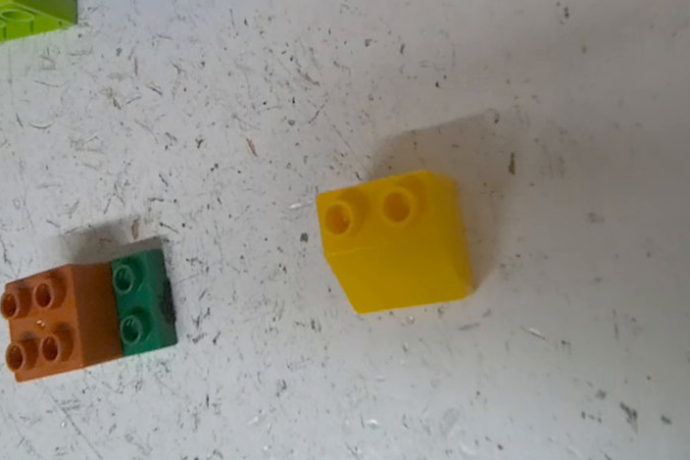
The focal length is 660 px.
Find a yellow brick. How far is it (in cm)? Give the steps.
Position in the image: (389, 221)
Edges: (383, 180), (405, 307)
Apparent size = √((405 − 383)² + (307 − 180)²) = 129 px
Real size ≈ 3.5 cm
Distance = focal length × real size / apparent size = 660 × 3.5 / 129 = 17.9 cm
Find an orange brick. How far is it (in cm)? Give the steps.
Position in the image: (56, 307)
Edges: (9, 329), (116, 311)
Apparent size = √((116 − 9)² + (329 − 311)²) = 109 px
Real size ≈ 3.6 cm
Distance = focal length × real size / apparent size = 660 × 3.6 / 109 = 21.8 cm
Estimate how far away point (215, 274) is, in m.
0.225
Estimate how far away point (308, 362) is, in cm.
20.7
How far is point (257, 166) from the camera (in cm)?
22.2
